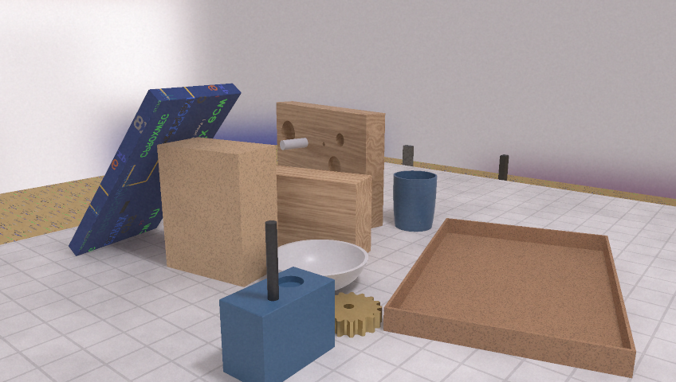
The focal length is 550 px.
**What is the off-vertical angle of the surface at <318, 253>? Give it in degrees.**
35

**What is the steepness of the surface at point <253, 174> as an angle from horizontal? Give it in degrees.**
90

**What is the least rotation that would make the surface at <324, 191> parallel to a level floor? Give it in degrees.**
90

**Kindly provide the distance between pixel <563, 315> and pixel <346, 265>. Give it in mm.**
187

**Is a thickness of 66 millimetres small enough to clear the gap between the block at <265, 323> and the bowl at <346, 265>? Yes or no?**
No.

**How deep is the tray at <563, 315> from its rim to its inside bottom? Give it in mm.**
16

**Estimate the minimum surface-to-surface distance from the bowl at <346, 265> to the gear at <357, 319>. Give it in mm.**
10

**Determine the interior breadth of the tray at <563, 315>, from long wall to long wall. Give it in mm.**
159

